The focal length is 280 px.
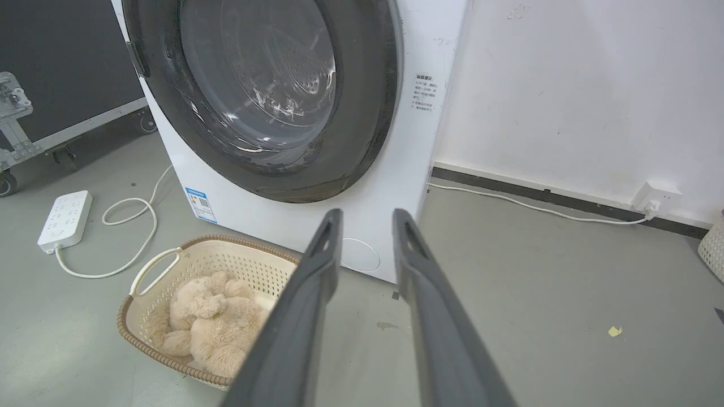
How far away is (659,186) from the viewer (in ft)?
2.594

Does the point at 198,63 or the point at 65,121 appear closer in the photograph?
the point at 198,63

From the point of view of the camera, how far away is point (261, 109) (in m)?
0.553

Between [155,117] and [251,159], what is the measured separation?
273 millimetres

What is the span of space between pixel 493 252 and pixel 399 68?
25.00 inches

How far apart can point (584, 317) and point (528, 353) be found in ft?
0.621

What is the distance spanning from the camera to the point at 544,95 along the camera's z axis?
0.786m

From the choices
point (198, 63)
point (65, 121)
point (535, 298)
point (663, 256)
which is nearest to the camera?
point (198, 63)

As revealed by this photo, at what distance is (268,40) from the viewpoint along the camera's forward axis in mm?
465

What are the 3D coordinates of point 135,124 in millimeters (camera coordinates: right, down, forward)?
(-1027, -348, 1245)

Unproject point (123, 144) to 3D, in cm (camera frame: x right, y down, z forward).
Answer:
(-103.9, -24.2, 119.4)

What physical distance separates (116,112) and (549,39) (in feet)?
4.958

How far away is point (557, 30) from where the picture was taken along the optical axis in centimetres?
69.1

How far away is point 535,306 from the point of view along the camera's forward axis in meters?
0.661

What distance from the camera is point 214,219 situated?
766mm

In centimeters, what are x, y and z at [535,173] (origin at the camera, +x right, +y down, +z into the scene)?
(58.6, -9.0, 92.3)

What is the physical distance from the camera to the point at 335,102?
1.340ft

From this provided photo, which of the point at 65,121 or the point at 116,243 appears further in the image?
the point at 65,121

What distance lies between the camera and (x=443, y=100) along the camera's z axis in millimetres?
379

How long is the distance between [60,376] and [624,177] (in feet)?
4.886

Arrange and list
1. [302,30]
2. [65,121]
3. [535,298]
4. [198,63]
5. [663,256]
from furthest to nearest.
[65,121], [663,256], [535,298], [198,63], [302,30]

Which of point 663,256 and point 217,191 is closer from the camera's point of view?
point 217,191

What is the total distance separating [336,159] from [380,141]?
8.7 cm
